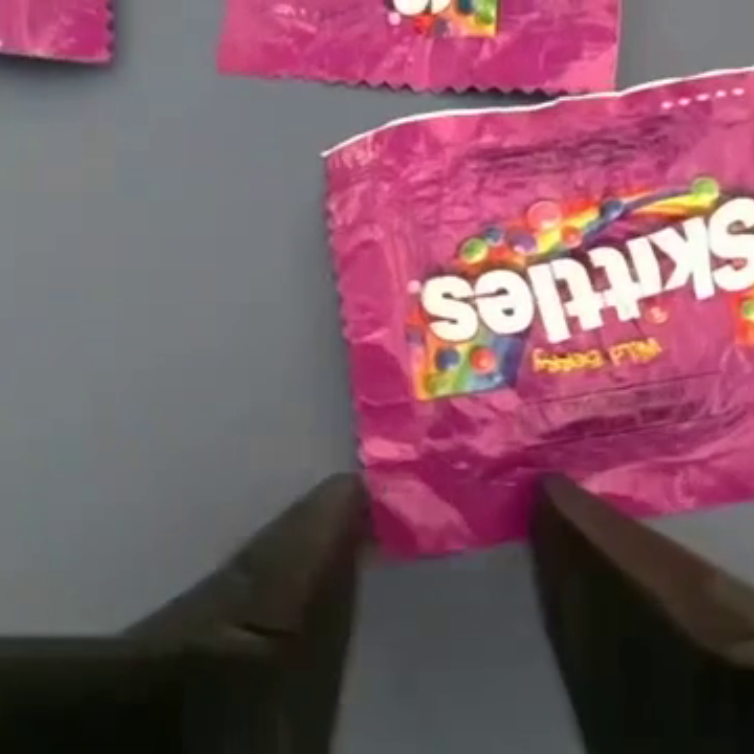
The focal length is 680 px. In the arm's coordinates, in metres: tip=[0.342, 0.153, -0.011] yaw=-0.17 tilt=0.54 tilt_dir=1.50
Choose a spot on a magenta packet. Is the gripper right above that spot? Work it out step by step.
Magenta packet: at (451, 503)
Going straight down, the gripper lands at: (454, 495)
Error right in the image ≈ -0.001 m
Error up in the image ≈ -0.001 m
Image right, in the arm's axes = (cos(yaw), sin(yaw)) = (cos(-0.17), sin(-0.17)) = (0.986, -0.169)
Image up, in the arm's axes = (-sin(yaw), cos(yaw)) = (0.169, 0.986)
Move = error right × image right + error up × image up = -0.001 × (0.986, -0.169) + (-0.001) × (0.169, 0.986) = (-0.001, -0.001) m
New position = tip + move = (0.342, 0.153) + (-0.001, -0.001) = (0.341, 0.152) m
Distance to move = √((-0.001)² + (-0.001)²) = 0.001 m
Lined up (within 0.02 m)? 0.001 < 0.02, so yes
